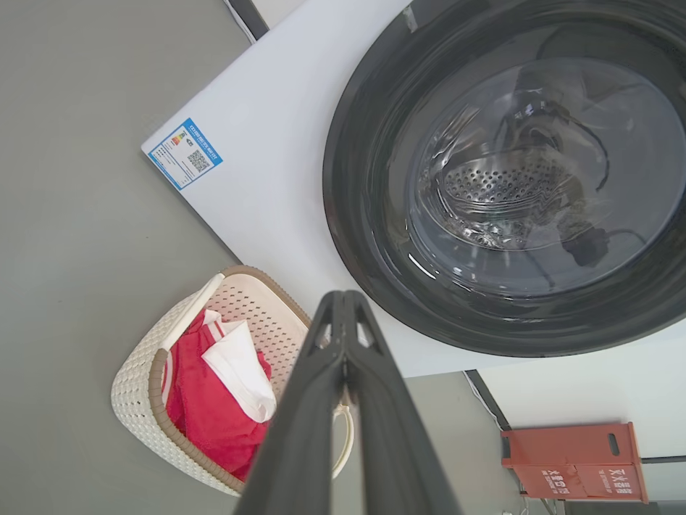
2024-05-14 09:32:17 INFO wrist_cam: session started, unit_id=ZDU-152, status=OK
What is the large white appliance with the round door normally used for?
Washing clothes

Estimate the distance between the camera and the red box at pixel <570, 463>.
The depth of the red box at pixel <570, 463> is 124.5 cm.

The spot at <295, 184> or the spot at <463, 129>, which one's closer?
In the comparison between the spot at <463, 129> and the spot at <295, 184>, the closer to the camera is the spot at <463, 129>.

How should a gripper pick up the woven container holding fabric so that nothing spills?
By its handles, keeping it upright

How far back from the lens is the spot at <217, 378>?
The spot at <217, 378> has a depth from the camera of 44.3 cm.

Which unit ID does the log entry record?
The log entry records the unit ID ZDU-152.

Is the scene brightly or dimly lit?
Brightly lit

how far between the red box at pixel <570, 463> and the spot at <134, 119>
The red box at pixel <570, 463> and the spot at <134, 119> sit about 164.6 cm from each other.

